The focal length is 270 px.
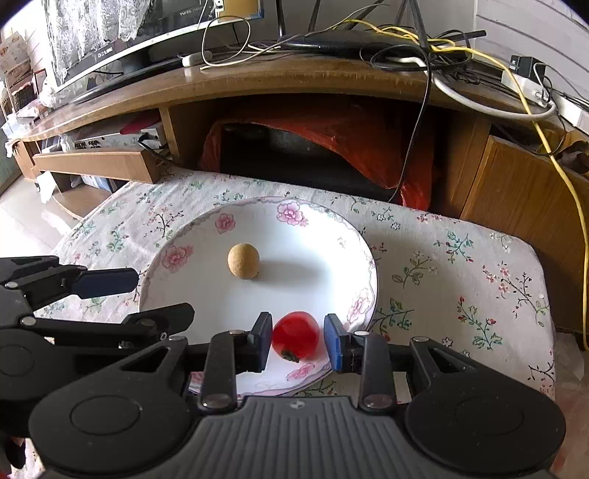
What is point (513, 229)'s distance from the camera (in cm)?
23.1

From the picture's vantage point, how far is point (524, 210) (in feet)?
0.69

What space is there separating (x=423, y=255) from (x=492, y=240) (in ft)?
0.29

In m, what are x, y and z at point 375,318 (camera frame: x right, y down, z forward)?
(0.059, 0.047, 0.199)

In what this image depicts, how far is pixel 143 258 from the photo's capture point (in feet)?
0.85

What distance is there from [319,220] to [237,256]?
0.254 feet

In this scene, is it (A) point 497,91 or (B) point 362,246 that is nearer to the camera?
(B) point 362,246

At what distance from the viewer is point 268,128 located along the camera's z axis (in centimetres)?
37.9

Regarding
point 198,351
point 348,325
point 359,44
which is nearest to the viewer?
point 198,351

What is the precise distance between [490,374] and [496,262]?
0.690ft

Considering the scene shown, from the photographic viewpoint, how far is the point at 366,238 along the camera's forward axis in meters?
0.25

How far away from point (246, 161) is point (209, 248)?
20.9 centimetres

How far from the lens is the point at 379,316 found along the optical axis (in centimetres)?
19.9

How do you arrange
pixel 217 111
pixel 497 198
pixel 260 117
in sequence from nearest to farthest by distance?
pixel 497 198 < pixel 260 117 < pixel 217 111

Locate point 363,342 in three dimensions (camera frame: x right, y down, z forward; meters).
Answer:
(0.025, 0.032, 0.095)

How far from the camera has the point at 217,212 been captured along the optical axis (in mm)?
249

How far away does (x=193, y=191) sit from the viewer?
33.7 centimetres

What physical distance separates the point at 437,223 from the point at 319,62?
22.7 cm

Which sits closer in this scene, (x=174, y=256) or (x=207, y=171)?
(x=174, y=256)

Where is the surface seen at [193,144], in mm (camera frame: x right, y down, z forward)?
(-161, -173, 381)

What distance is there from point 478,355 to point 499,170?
6.74 inches

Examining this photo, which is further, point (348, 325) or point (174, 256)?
point (174, 256)

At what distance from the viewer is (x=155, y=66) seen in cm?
44.6
